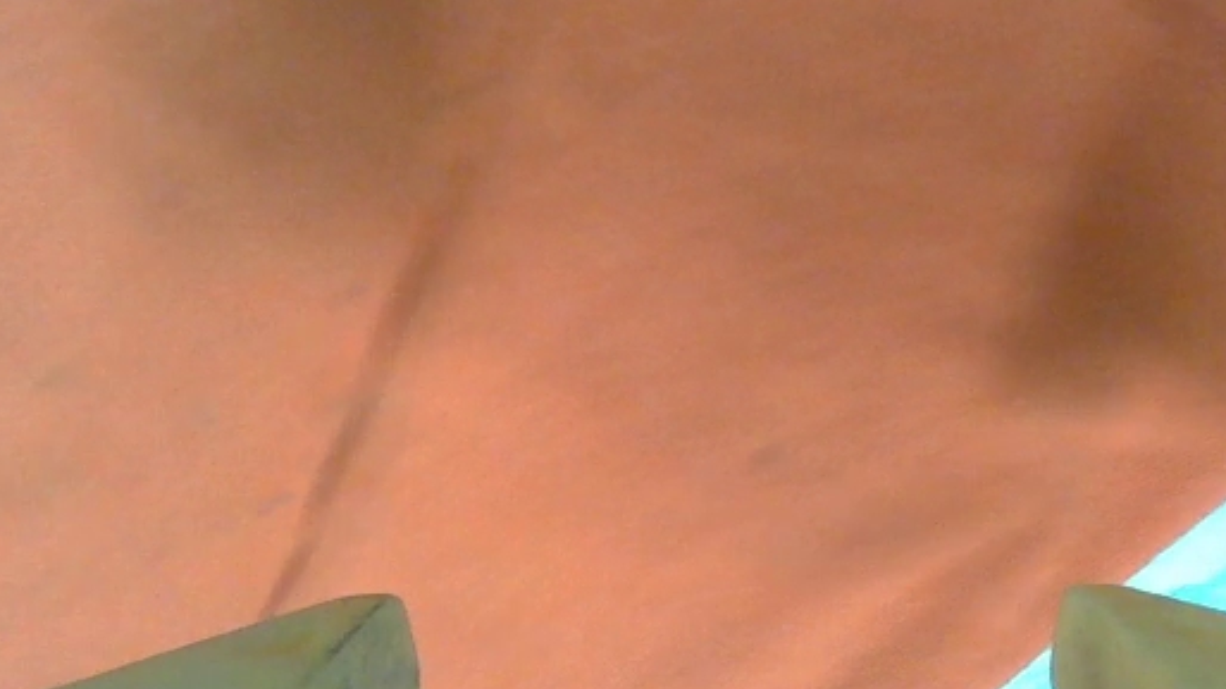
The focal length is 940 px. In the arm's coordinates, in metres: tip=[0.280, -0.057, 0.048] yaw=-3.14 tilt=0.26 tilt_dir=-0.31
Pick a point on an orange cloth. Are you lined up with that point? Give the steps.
Orange cloth: at (707, 201)
Spot straight below the gripper: (795, 444)
Offset right in the image ~ -0.011 m
Offset up in the image ~ 0.034 m
Image right, in the arm's axes = (cos(yaw), sin(yaw)) = (cos(-3.14), sin(-3.14)) = (-1.000, -0.002)
Image up, in the arm's axes = (-sin(yaw), cos(yaw)) = (0.002, -1.000)
Move = offset right * image right + offset up * image up = -0.011 * (-1.000, -0.002) + 0.034 * (0.002, -1.000) = (0.011, -0.034) m
Goal = tip + move = (0.280, -0.057) + (0.011, -0.034) = (0.291, -0.091) m
Distance to move = sqrt(0.011**2 + (-0.034)**2) = 0.036 m
Lined up (within 0.02 m)? 0.036 >= 0.02, so no
